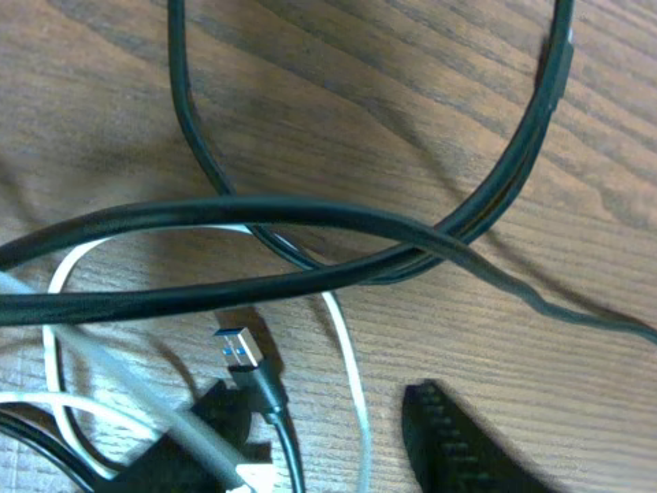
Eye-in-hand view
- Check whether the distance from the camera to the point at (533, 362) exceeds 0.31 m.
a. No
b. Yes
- a
